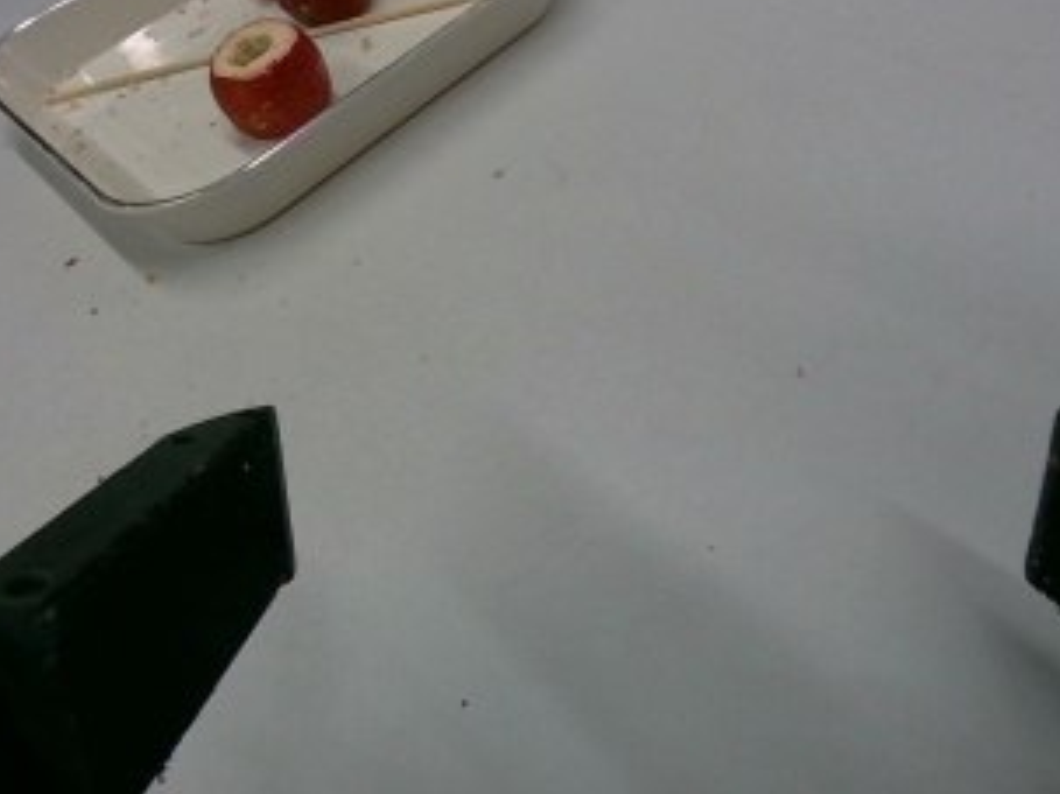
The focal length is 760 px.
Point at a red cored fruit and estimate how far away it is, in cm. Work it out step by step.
Pixel: (271, 75)
Edge pixels: (222, 110), (318, 46)
Apparent span = √((318 − 222)² + (110 − 46)²) = 115 px
Actual span ≈ 3.0 cm
Distance = focal length × actual span ÷ apparent span = 760 × 3.0 ÷ 115 = 19.8 cm
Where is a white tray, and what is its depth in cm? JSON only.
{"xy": [148, 152], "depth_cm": 21.7}
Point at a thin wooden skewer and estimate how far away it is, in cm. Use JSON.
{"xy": [78, 92], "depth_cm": 24.7}
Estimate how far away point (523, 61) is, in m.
0.212
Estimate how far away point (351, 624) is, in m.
0.123
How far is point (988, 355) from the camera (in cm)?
12.9
